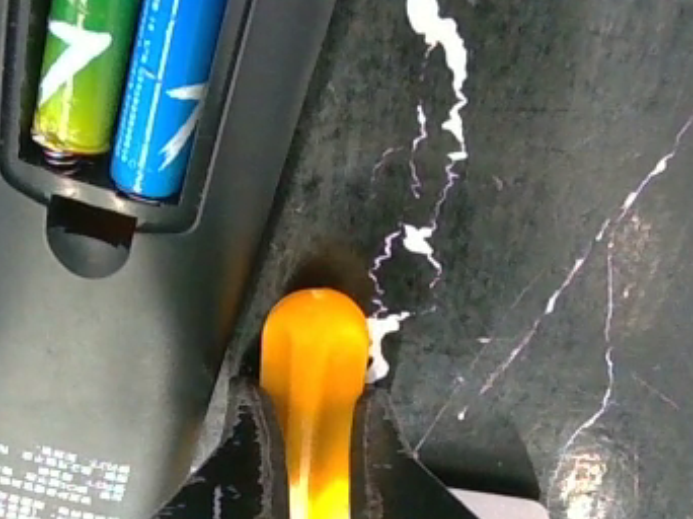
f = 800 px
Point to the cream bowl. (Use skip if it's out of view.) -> skip
Point to a blue battery. (Use skip if it's out of view.) -> (x=181, y=13)
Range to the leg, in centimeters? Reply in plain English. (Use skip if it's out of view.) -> skip
